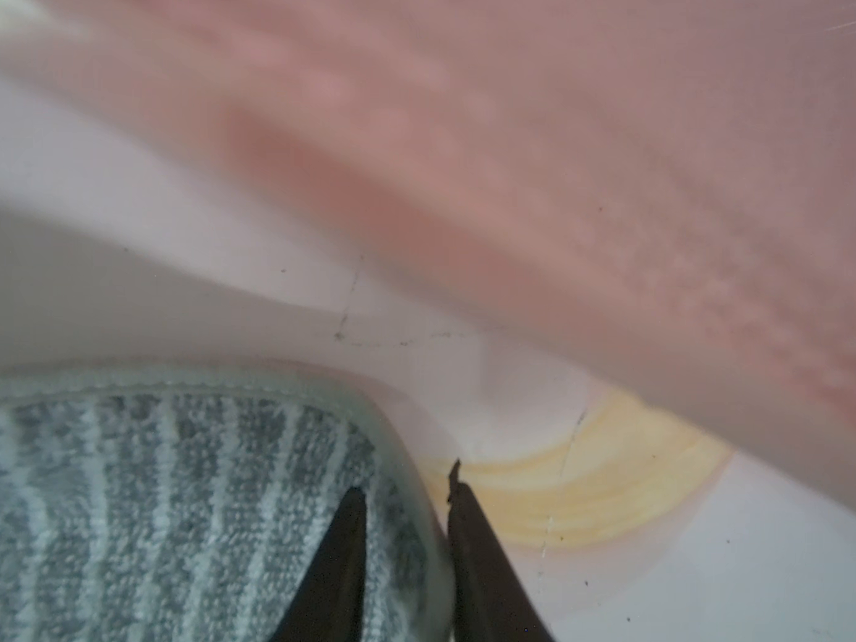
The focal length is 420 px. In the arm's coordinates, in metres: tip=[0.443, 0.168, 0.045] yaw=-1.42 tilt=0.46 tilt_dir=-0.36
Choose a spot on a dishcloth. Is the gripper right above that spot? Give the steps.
Dishcloth: at (105, 487)
Going straight down, the gripper lands at: (391, 477)
Error right in the picture ≈ -0.067 m
Error up in the picture ≈ 0.006 m, ignoring height (the point only appears below the landing spot because of the viewpoint)
Picture right, in the arm's axes = (cos(yaw), sin(yaw)) = (cos(-1.42), sin(-1.42)) = (0.150, -0.989)
Picture up, in the arm's axes = (-sin(yaw), cos(yaw)) = (0.989, 0.150)
Move = error right × picture right + error up × picture up = -0.067 × (0.150, -0.989) + 0.006 × (0.989, 0.150) = (-0.004, 0.067) m
Goal = tip + move = (0.443, 0.168) + (-0.004, 0.067) = (0.439, 0.235) m
Length of the move = √((-0.004)² + 0.067²) = 0.067 m
Lined up (within 0.02 m)? 0.067 ≥ 0.02, so no
